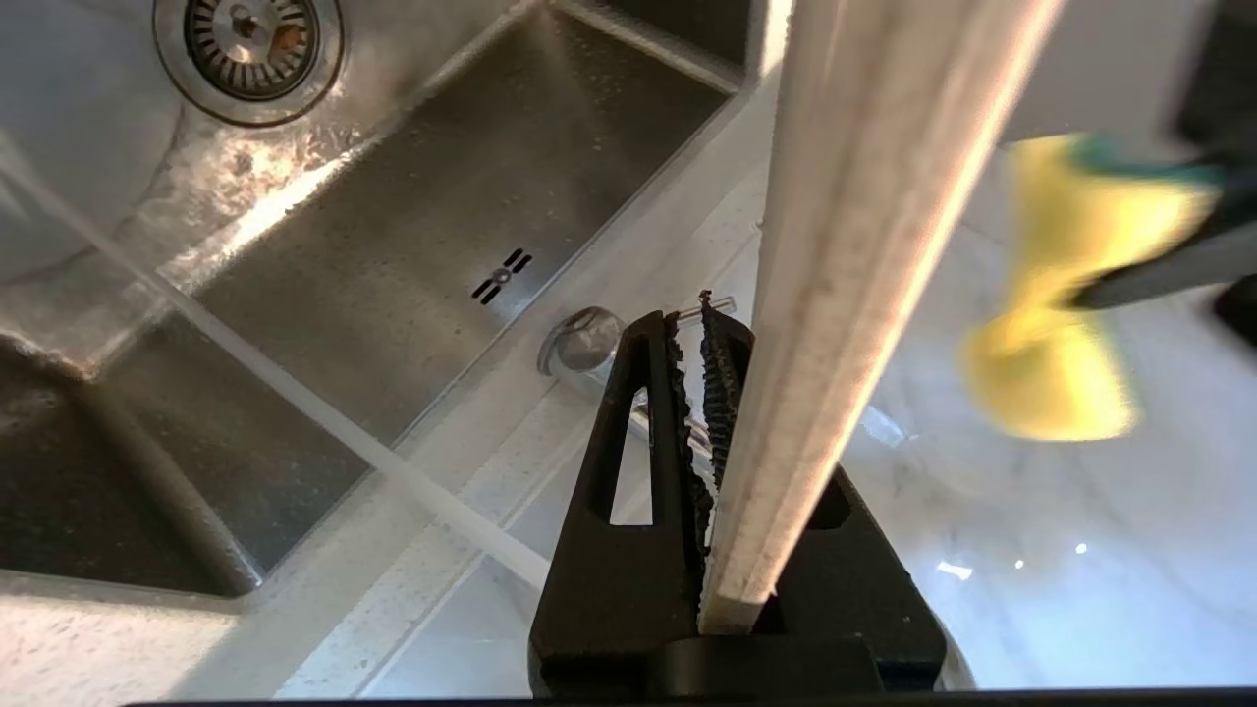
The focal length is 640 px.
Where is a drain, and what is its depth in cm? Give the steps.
Pixel: (250, 50)
Edges: (163, 62), (339, 62)
Span in pixels = 339 - 163 = 176 px
Actual span ≈ 10.9 cm
Depth = focal length × actual span / span in pixels = 640 × 10.9 / 176 = 39.6 cm
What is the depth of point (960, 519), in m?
0.457
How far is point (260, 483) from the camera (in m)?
0.396
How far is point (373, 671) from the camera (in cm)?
43.3
